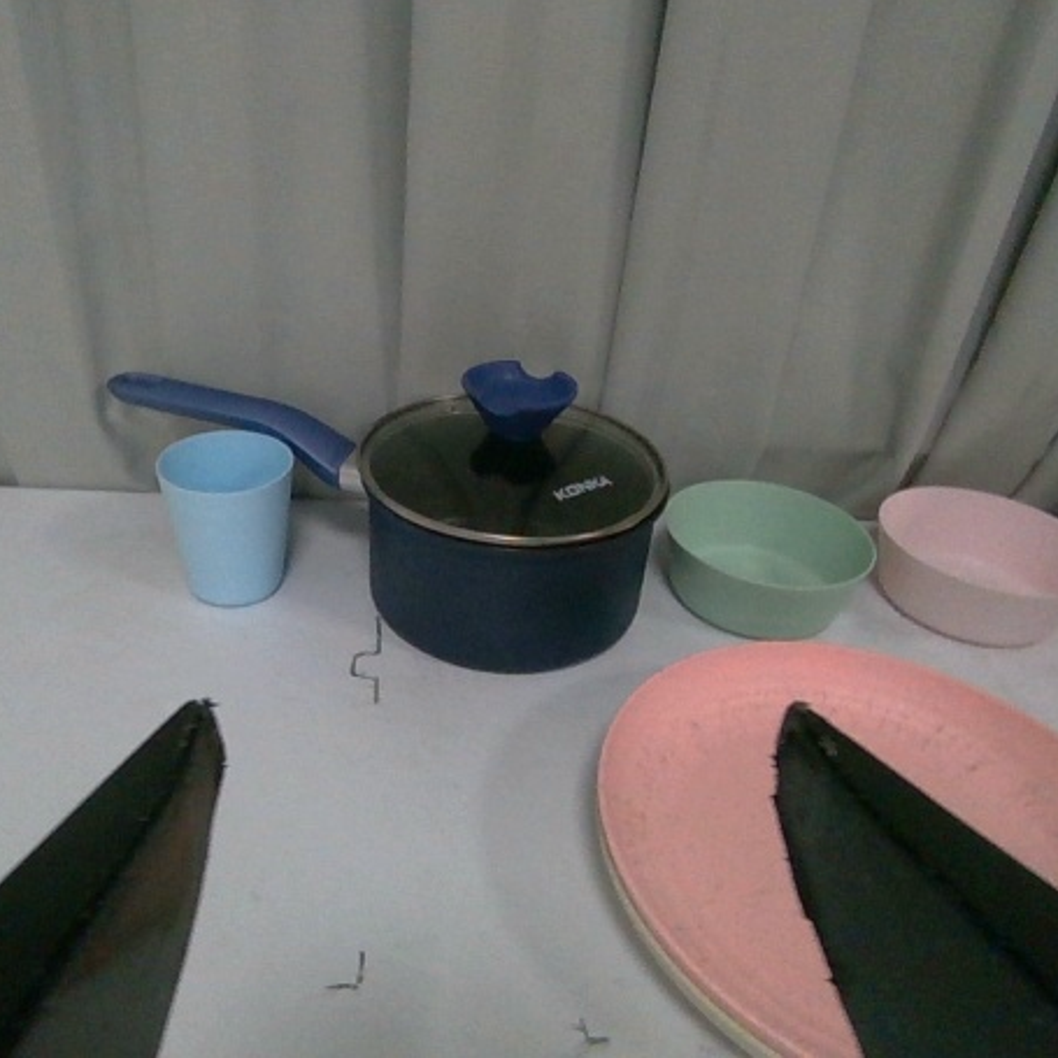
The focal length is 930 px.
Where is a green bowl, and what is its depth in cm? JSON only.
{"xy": [768, 559], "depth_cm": 59.0}
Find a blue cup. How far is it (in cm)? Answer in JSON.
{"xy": [224, 575], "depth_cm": 52.8}
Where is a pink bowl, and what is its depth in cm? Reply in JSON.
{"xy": [947, 575], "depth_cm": 51.3}
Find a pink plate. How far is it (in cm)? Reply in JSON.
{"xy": [696, 847], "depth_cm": 38.7}
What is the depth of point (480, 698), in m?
0.484
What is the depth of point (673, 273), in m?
0.528
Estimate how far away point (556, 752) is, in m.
0.450
